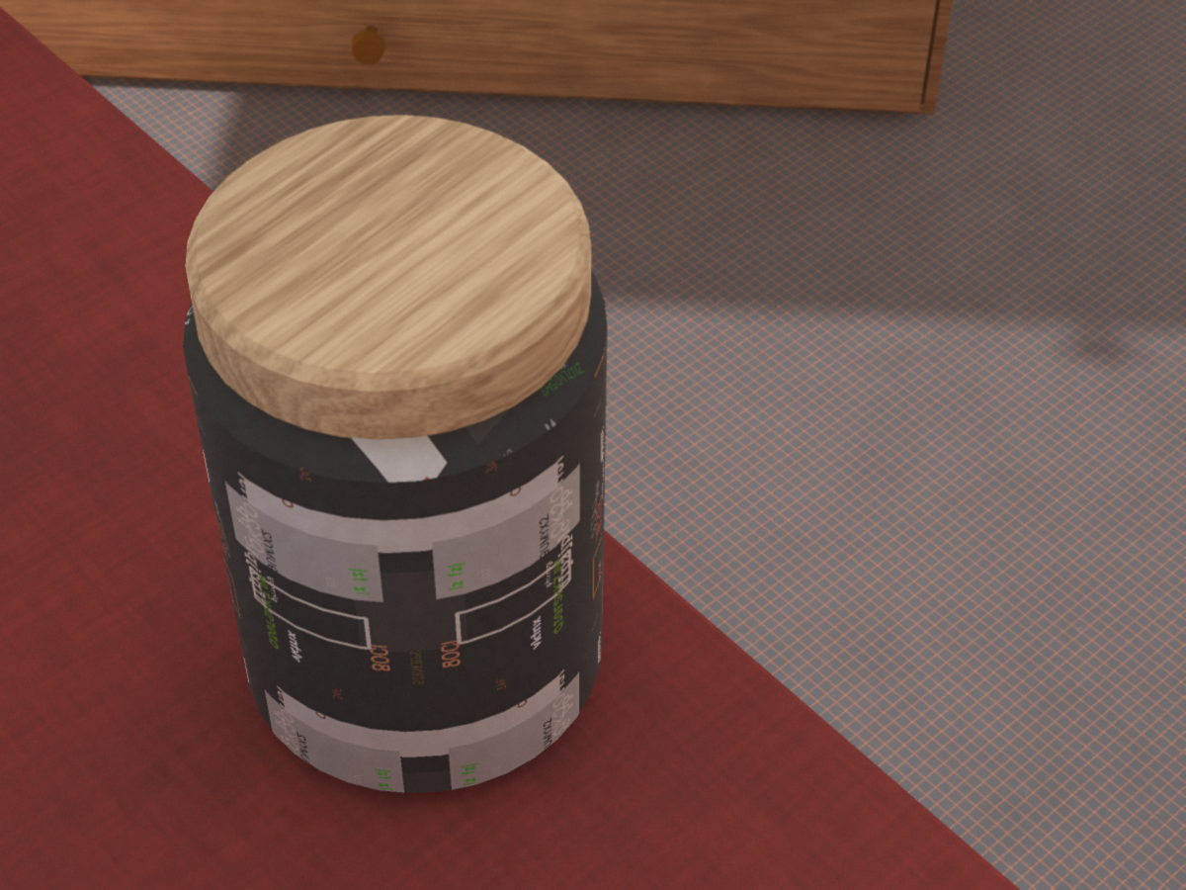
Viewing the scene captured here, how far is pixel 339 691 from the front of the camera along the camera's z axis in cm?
37.5

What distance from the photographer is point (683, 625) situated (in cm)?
43.1

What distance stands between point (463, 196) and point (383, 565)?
63 millimetres

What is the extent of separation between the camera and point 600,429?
36.2 cm

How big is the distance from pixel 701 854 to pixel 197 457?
148 millimetres

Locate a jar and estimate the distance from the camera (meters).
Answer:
(404, 444), 0.330 meters

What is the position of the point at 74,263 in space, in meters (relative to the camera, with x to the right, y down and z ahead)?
(-0.126, -0.044, 0.504)

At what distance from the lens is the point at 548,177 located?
349 mm

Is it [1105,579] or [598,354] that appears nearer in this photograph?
[598,354]

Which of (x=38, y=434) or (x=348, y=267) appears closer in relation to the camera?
(x=348, y=267)

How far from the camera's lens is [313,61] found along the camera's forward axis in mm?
1672

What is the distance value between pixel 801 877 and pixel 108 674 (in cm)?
14.5

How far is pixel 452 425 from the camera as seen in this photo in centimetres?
32.7

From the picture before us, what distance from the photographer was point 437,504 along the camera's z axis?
33.6cm

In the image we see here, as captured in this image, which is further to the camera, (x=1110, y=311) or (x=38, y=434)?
(x=1110, y=311)

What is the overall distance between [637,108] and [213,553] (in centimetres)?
128.7

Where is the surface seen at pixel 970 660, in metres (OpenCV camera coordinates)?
(0.240, 0.137, 1.319)

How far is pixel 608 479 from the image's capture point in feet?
4.66
